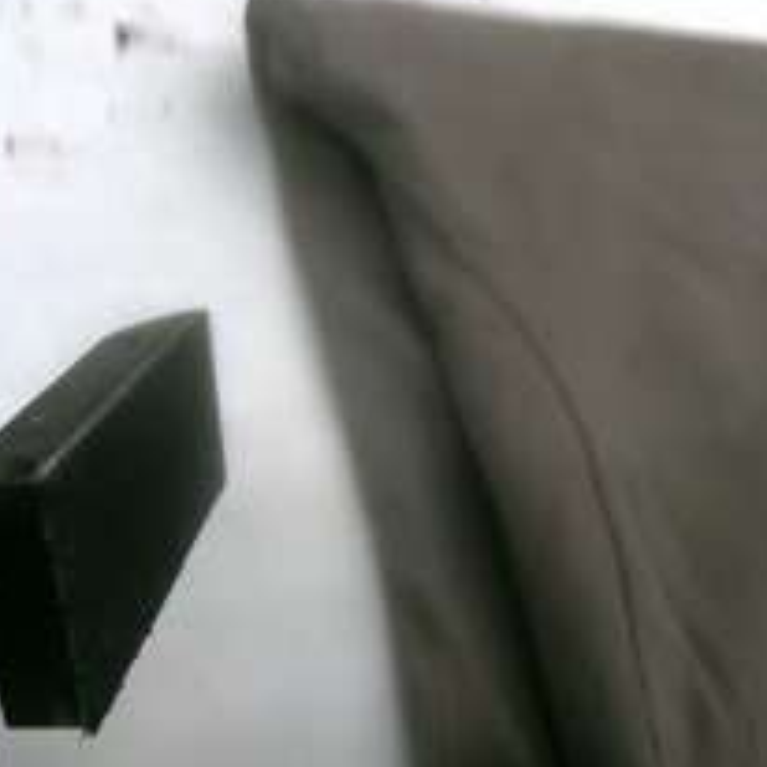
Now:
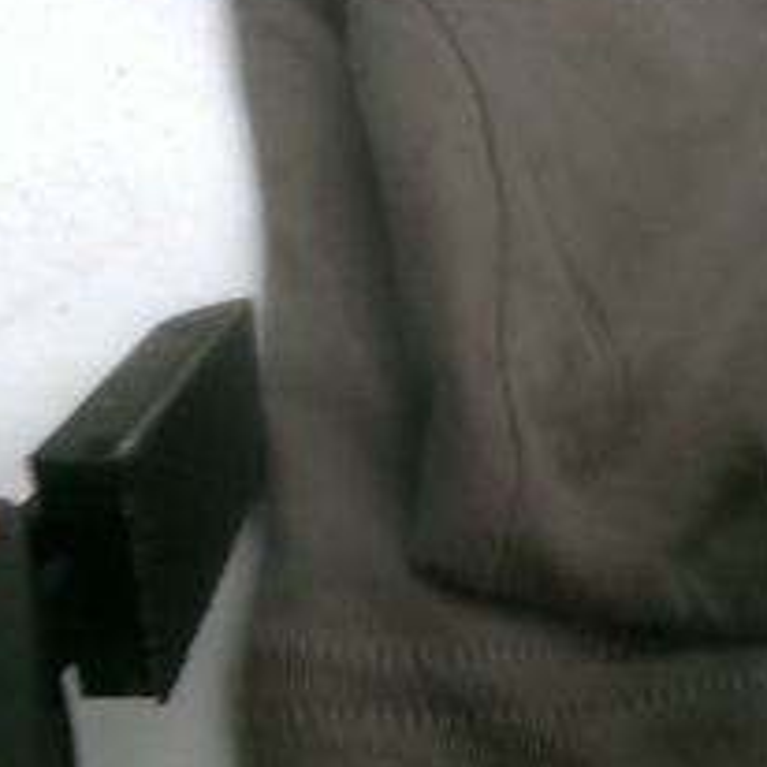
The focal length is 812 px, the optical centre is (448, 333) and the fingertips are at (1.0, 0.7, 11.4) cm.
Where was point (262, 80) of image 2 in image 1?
[354, 389]
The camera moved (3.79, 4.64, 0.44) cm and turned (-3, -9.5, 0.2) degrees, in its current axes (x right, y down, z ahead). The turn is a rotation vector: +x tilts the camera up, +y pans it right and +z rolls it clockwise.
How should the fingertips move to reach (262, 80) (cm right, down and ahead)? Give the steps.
Same point in image 1: (354, 389)
Lens distortion: small
Without the rotation = (354, 389) rotated by (3, 9.5, -0.2) degrees = (489, 346)
Shift in y = 346 - 80 = 266 px
Pixels from centre = 346 - 333 = 13 px
Depth = (focal length × move down - pixels from centre × move ahead) / shift = (812 × 4.64 - 13 × 0.44) / 266 = (3767.68 - 5.72) / 266 = 3761.96 / 266 = 14.1 cm
Right of the camera = (x - centre x) × depth / focal length = (262 - 448) × 14.1 / 812 = -3.2 cm
Down from the camera = (y - centre y) × depth / focal length = (80 - 333) × 14.1 / 812 = -4.4 cm
From the fingertips = (right, down, depth) - fingertips = (-3.2, -4.4, 14.1) - (1.0, 0.7, 11.4) = (-4.2, -5.1, 2.7) cm
If I closed now, would that point be between the fingertips? no
